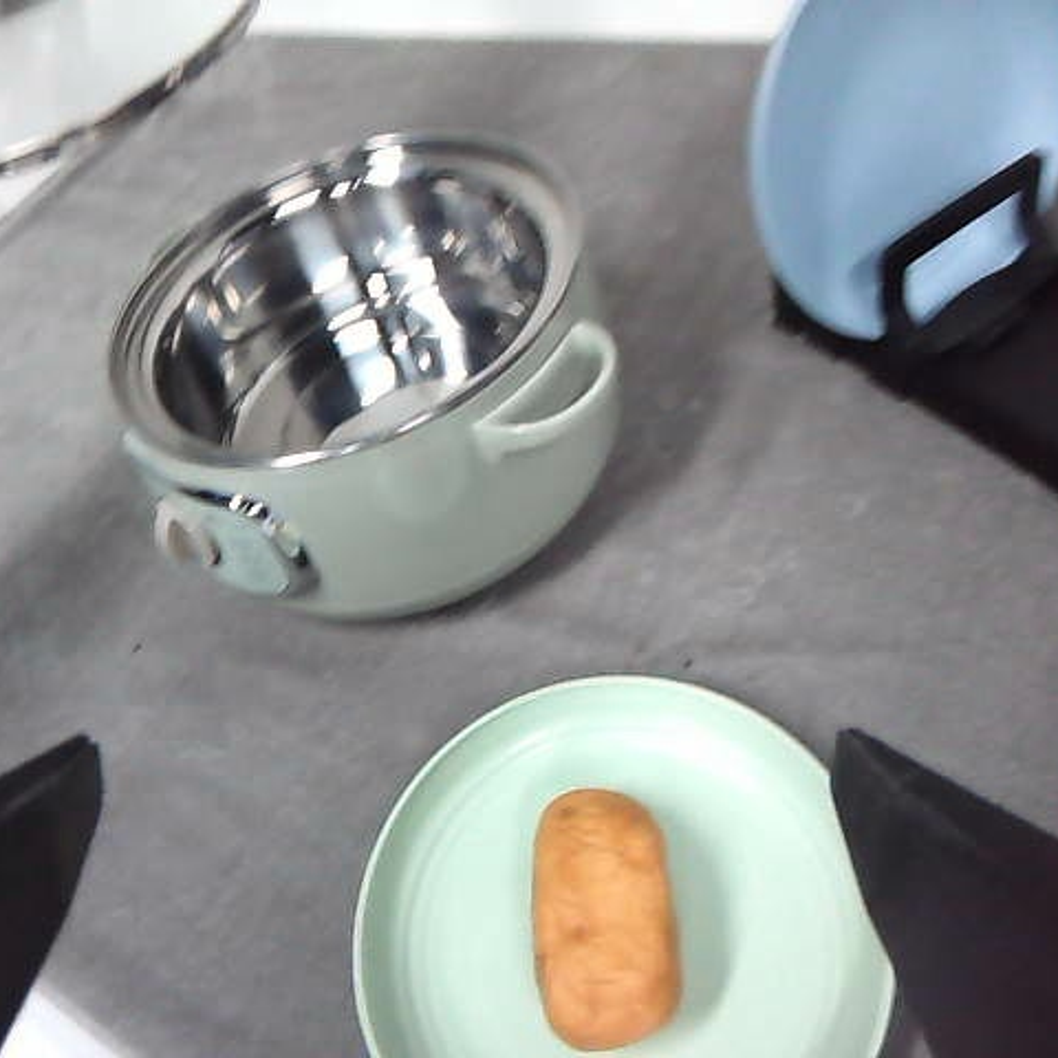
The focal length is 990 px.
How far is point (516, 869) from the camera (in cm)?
41.5
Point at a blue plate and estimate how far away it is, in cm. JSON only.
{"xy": [911, 133], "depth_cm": 51.3}
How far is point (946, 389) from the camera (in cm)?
49.6
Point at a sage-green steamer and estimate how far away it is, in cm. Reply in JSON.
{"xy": [384, 355], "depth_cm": 59.4}
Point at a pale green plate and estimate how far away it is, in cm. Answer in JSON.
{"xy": [448, 929], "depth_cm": 40.6}
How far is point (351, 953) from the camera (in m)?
0.418
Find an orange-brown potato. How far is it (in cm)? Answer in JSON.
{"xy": [607, 913], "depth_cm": 35.0}
